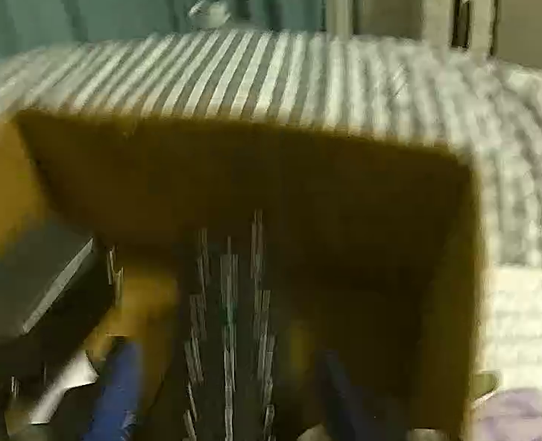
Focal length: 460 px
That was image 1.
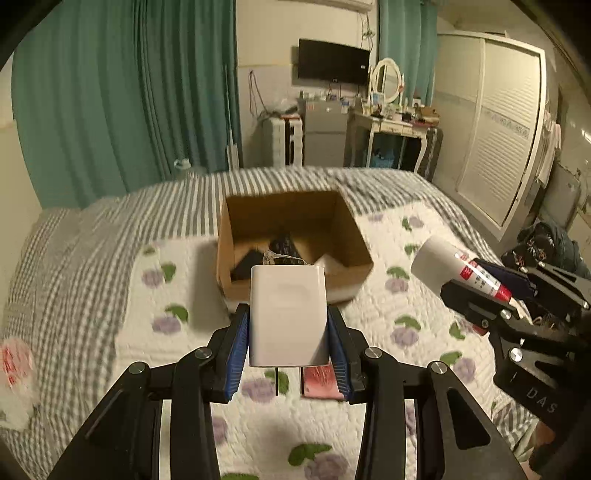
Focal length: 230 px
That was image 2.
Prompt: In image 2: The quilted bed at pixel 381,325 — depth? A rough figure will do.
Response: The depth is 0.35 metres.

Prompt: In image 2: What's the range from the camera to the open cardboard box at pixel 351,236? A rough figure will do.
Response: 0.38 metres, roughly.

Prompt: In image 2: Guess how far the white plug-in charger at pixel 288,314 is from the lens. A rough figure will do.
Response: It's roughly 0.11 metres from the lens.

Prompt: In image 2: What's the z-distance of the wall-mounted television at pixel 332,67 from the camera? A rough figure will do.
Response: It's roughly 1.61 metres from the lens.

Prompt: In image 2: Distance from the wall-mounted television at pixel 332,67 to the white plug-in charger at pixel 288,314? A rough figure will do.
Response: About 2.40 metres.

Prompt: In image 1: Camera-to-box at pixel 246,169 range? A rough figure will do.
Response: Close to 0.19 metres.

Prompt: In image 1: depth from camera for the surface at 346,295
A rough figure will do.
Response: It's about 0.23 metres away.

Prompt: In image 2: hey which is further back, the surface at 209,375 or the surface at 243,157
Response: The surface at 243,157 is farther.

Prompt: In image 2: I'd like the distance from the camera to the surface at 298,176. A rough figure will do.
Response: It's about 0.63 metres away.

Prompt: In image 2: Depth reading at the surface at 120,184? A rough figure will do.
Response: I'd say 1.24 metres.

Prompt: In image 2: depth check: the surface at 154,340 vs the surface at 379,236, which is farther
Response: The farther one is the surface at 379,236.

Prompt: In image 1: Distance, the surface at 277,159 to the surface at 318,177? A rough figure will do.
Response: Approximately 0.02 metres.

